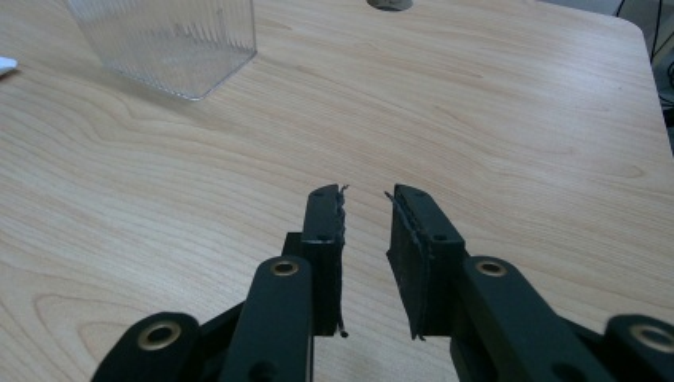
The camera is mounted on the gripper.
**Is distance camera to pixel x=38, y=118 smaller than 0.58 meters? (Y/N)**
Y

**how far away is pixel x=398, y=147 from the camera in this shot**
0.230 meters

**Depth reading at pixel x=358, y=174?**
0.214 meters

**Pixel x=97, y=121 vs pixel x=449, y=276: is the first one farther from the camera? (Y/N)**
Y

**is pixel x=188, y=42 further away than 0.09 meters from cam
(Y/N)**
Y

